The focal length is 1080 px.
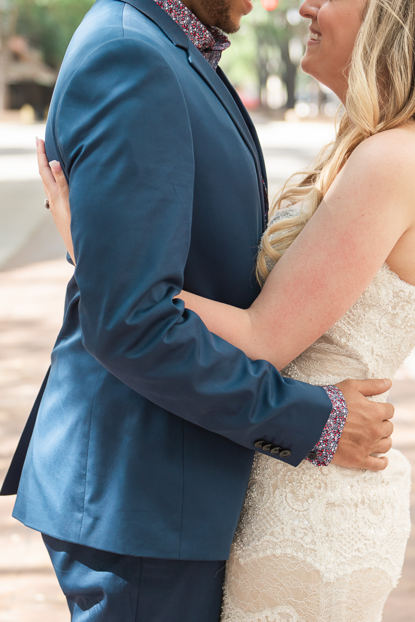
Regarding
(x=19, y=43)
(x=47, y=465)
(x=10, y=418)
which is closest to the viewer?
(x=47, y=465)

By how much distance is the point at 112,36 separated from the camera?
5.85 ft

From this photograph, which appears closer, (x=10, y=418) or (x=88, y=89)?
(x=88, y=89)

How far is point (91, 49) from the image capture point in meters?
1.79

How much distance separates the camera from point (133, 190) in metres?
1.69

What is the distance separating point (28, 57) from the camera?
247ft

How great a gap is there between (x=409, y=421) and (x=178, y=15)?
16.9ft

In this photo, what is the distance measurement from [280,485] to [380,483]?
209mm

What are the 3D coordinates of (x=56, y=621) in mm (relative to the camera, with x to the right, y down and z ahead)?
(-568, 1167, 4135)

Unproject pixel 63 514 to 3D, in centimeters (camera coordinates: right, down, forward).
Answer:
(-25, 36, 194)

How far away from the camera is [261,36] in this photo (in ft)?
226

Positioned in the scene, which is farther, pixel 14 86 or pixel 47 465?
pixel 14 86

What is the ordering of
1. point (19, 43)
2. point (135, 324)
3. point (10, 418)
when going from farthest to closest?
point (19, 43), point (10, 418), point (135, 324)

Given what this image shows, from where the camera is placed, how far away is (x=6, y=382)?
24.9 ft

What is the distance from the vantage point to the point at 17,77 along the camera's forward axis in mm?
75237

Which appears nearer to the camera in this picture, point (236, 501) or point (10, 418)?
point (236, 501)

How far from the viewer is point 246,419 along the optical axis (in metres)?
1.79

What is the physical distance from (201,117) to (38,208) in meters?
17.9

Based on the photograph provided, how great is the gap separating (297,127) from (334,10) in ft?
171

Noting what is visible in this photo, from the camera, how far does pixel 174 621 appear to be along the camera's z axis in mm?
2010

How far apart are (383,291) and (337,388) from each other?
216 mm

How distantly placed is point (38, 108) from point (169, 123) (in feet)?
256

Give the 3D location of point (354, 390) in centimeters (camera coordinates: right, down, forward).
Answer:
(28, 15, 203)
